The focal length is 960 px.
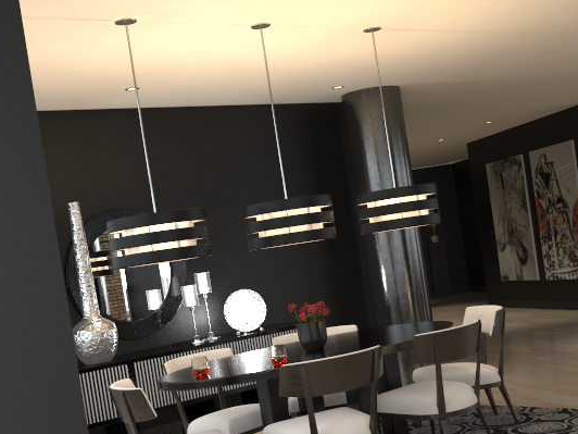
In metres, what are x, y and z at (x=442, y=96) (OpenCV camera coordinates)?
(1.59, -1.24, 10.02)

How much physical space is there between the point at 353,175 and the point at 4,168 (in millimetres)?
7136

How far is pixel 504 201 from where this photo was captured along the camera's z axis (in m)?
14.8

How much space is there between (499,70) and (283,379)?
16.1ft

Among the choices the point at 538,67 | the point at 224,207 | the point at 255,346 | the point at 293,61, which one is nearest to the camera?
the point at 293,61

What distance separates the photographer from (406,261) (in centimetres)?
873

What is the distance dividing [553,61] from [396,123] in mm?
1538

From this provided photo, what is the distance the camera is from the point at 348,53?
7101mm

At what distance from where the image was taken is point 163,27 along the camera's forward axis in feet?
18.3

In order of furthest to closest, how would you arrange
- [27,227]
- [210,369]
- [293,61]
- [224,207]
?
1. [224,207]
2. [293,61]
3. [210,369]
4. [27,227]

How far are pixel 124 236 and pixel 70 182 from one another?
2715mm

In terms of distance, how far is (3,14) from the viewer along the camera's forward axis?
6.45 feet

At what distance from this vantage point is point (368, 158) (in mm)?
8782

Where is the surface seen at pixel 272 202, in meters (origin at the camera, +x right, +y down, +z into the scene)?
(-0.10, -0.08, 5.56)

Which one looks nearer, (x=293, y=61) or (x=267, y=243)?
(x=267, y=243)

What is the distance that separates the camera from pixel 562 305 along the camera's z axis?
44.5 ft

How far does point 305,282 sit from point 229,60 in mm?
2773

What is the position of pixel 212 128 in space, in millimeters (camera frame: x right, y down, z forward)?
(-664, -758, 8456)

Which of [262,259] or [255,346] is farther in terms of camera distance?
[262,259]

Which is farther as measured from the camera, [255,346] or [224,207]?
[224,207]

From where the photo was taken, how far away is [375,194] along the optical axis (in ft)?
20.1

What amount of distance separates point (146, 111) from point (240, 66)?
4.55 feet

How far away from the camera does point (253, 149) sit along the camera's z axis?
8693 millimetres
